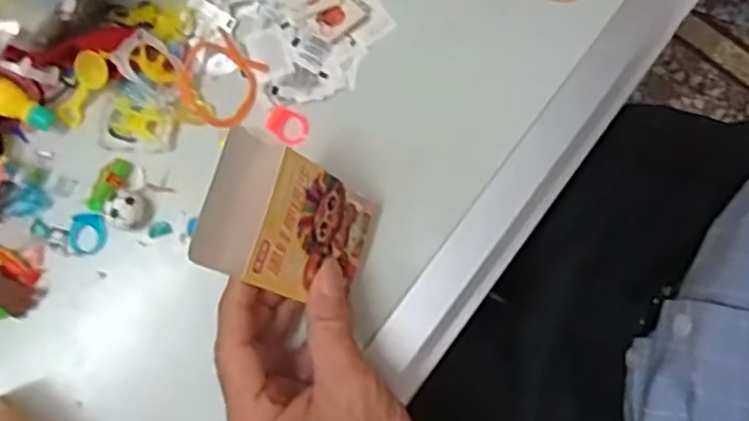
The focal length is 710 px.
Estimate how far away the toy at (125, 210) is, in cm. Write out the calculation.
Edge pixels: (103, 209), (153, 209)
Actual span ≈ 2.8 cm
Span in pixels = 153 - 103 = 50 px
Distance = focal length · actual span / span in pixels = 710 · 2.8 / 50 = 39.8 cm
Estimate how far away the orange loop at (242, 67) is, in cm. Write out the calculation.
Edge pixels: (185, 55), (252, 109)
Actual span ≈ 5.1 cm
Span in pixels = √((252 - 185)² + (109 - 55)²) = 86 px
Distance = focal length · actual span / span in pixels = 710 · 5.1 / 86 = 42.1 cm
